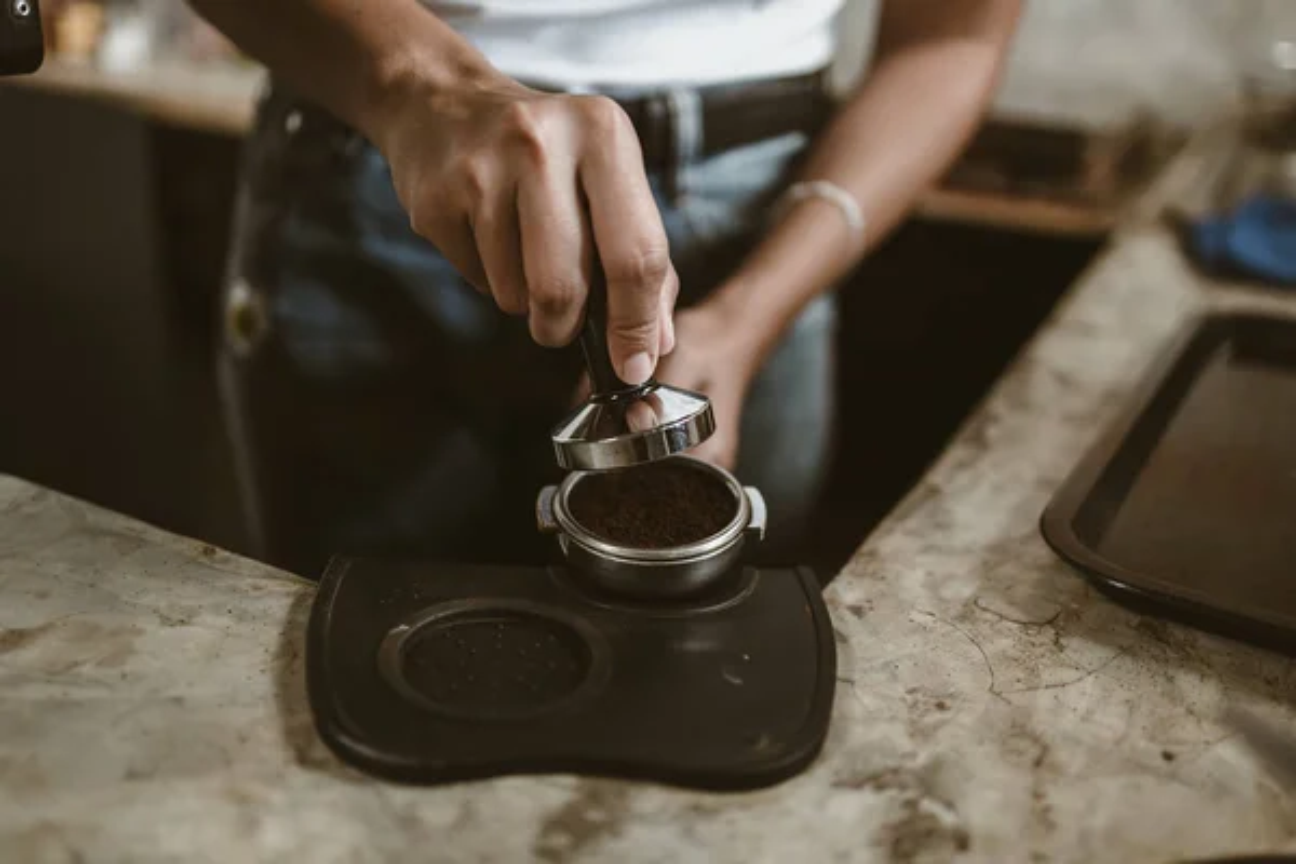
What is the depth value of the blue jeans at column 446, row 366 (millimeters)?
996 millimeters

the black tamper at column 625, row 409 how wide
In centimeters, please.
5.1 centimeters

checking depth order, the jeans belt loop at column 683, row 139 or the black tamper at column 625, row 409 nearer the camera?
the black tamper

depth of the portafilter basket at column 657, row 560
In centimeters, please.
74.6 centimeters

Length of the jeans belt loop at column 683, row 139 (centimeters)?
5.5 centimeters

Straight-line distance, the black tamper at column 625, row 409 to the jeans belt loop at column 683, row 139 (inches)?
9.9 inches

